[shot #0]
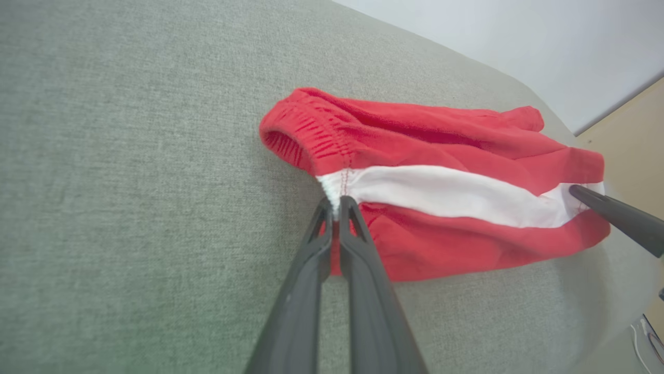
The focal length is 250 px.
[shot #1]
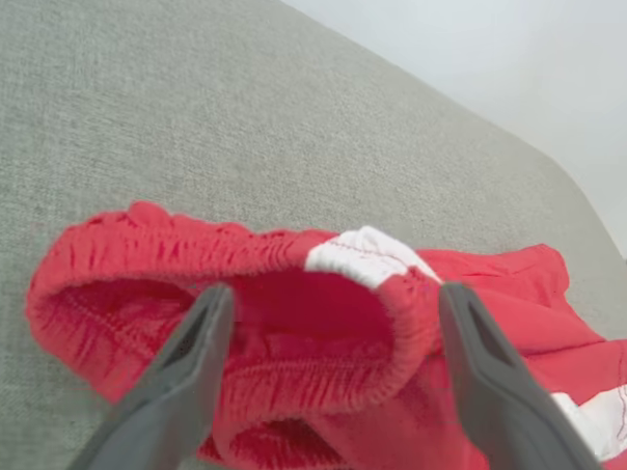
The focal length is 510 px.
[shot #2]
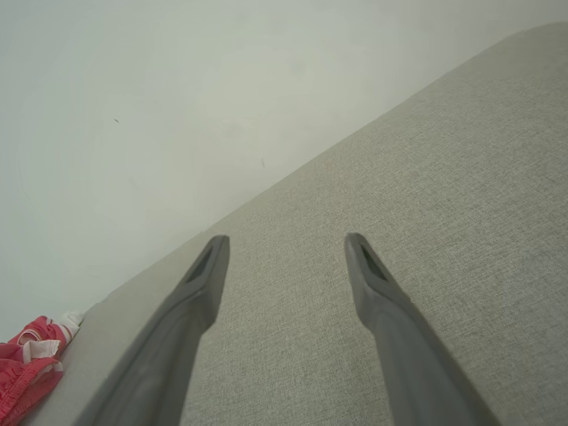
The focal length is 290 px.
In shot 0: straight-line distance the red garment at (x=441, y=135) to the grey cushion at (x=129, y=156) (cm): 19.5
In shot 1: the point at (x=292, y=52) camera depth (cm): 35.9
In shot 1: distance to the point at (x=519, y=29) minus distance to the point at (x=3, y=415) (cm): 52.6
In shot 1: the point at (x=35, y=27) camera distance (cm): 21.3
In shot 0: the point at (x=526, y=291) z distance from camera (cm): 20.4
